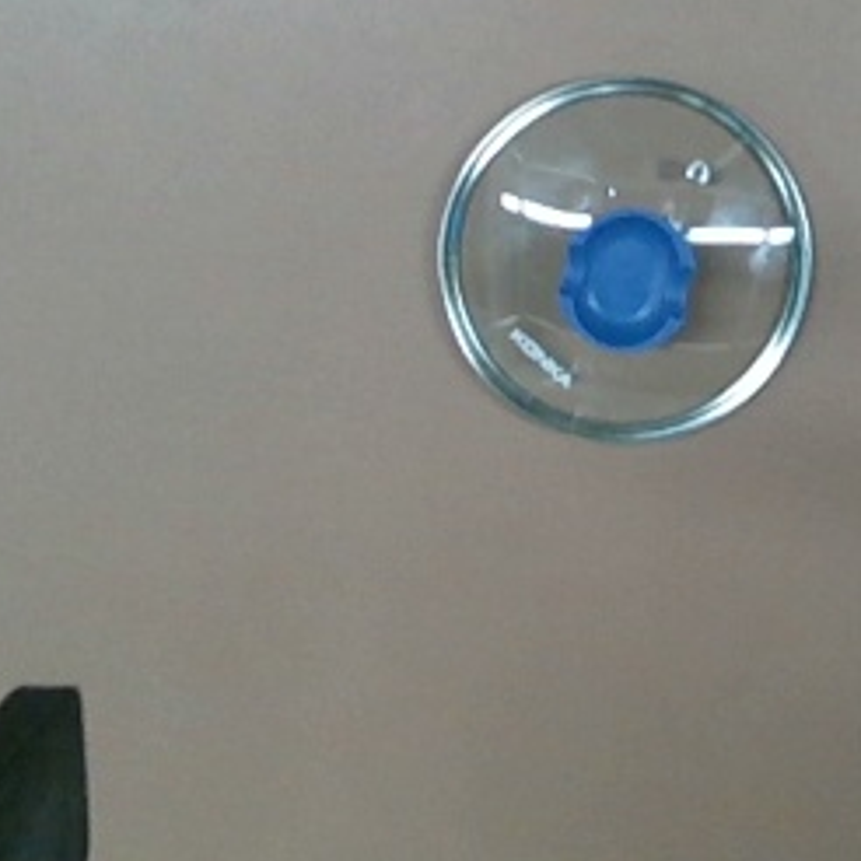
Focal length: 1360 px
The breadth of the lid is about 0.174 m.
